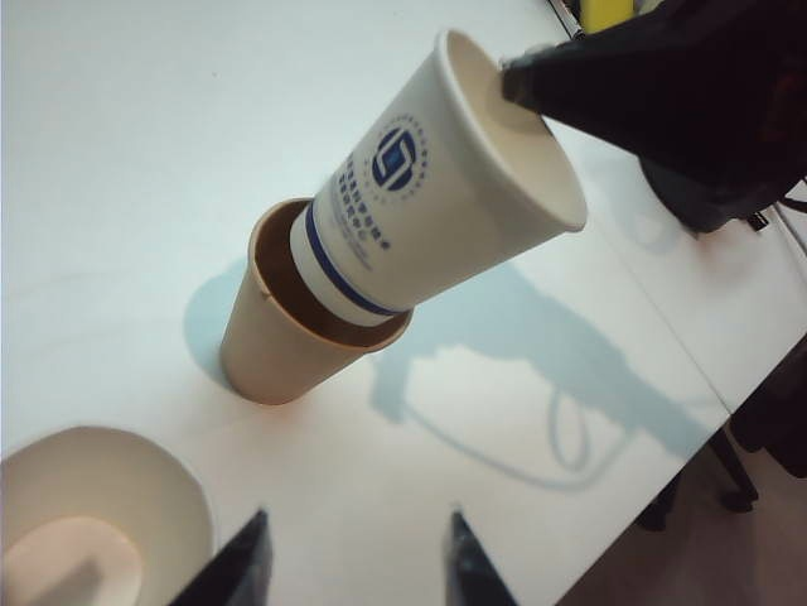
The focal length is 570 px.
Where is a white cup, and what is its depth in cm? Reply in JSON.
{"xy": [460, 179], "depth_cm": 15.8}
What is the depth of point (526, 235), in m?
0.170
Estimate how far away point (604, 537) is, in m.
0.370
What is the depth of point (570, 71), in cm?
18.9
